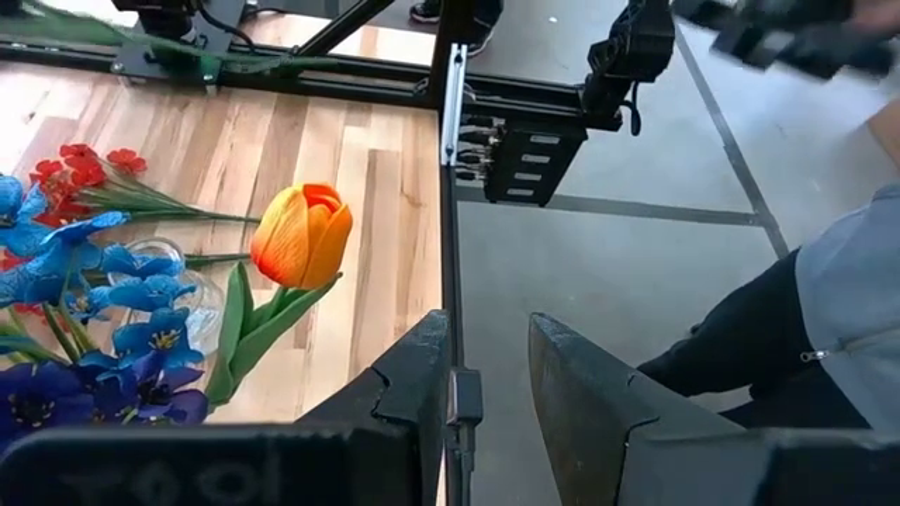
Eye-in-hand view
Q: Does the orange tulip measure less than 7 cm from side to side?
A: Yes.
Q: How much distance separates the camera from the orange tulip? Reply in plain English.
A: From where the picture was taken, the orange tulip is about 16.4 cm away.
